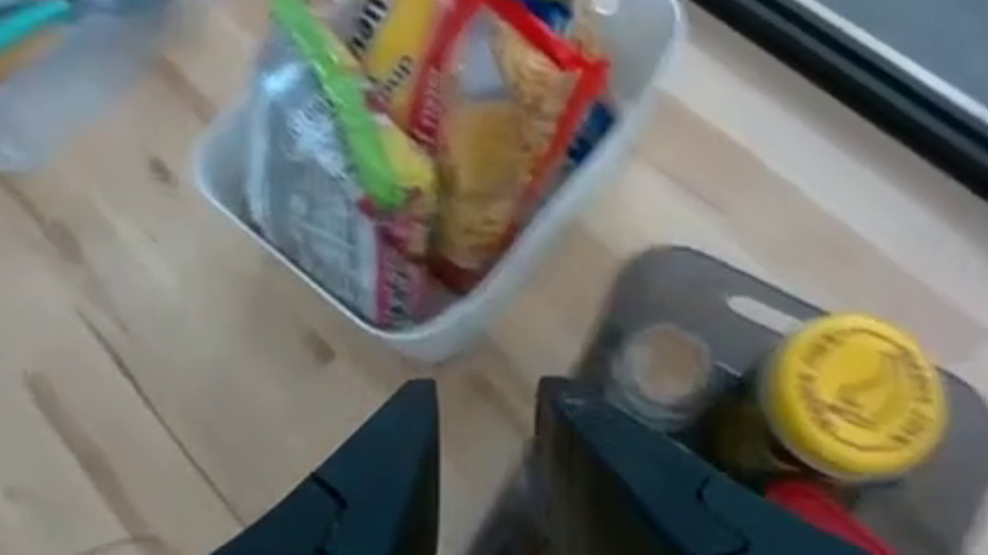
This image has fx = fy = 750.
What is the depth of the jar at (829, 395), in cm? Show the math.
True size ≈ 5.0 cm
Edge pixels: (829, 316), (829, 480)
Size in the image = 480 - 316 = 164 px
Distance = focal length × true size / size in the image = 750 × 5.0 / 164 = 22.9 cm
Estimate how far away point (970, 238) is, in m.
0.349
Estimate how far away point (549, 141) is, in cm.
28.9
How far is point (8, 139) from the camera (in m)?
0.444
